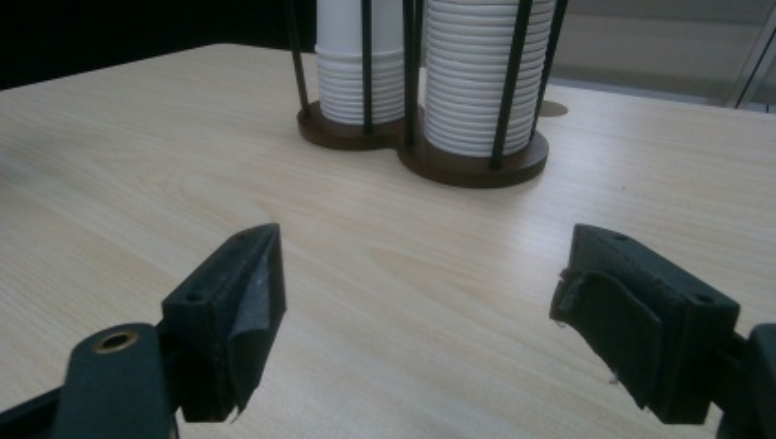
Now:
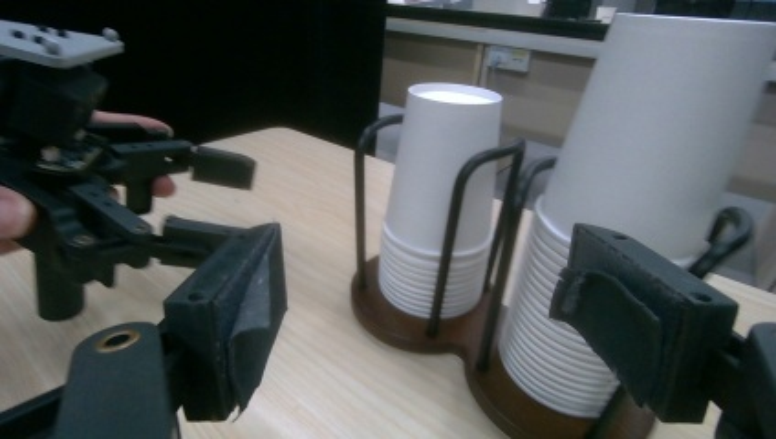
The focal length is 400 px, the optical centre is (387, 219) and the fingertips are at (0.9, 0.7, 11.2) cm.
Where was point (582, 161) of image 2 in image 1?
out of view
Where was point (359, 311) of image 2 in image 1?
[305, 129]
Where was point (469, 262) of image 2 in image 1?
[388, 64]
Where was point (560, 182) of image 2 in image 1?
out of view
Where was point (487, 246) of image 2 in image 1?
[402, 48]
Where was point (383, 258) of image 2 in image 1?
[318, 80]
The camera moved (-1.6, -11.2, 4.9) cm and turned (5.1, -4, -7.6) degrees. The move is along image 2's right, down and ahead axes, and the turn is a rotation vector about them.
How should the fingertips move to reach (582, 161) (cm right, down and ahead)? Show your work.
Match in image 1: out of view, so can't triangulate
Depth by eye ≈ 16.8 cm
Right of the camera = (x − centre x) × depth ÷ focal length = (582 − 387) × 16.8 ÷ 400 = 8.2 cm
Down from the camera = (y − centre y) × depth ÷ focal length = (161 − 219) × 16.8 ÷ 400 = -2.4 cm
From the fingertips = (right, down, depth) − fingertips = (8.2, -2.4, 16.8) − (0.9, 0.7, 11.2) = (7.3, -3.1, 5.6) cm
Would the fingertips close on that exact spot? no
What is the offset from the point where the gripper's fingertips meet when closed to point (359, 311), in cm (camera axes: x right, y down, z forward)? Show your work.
Match in image 1: (305, 129)
Lens distortion: small
Without the rotation = (305, 129) rotated by (-5.1, 4, 7.6) degrees = (345, 159)
Shift in y = 159 − 311 = -152 px
Pixels from centre = 159 − 219 = -60 px
Depth = (focal length × move down − pixels from centre × move ahead) ÷ shift = (400 × (-11.2) − (-60) × 4.9) ÷ (-152) = (-4480 − (-294)) ÷ (-152) = -4186 ÷ (-152) = 27.5 cm
Right of the camera = (x − centre x) × depth ÷ focal length = (359 − 387) × 27.5 ÷ 400 = -1.9 cm
Down from the camera = (y − centre y) × depth ÷ focal length = (311 − 219) × 27.5 ÷ 400 = 6.3 cm
From the fingertips = (right, down, depth) − fingertips = (-1.9, 6.3, 27.5) − (0.9, 0.7, 11.2) = (-2.8, 5.6, 16.3) cm
Would the fingertips close on that exact spot? no
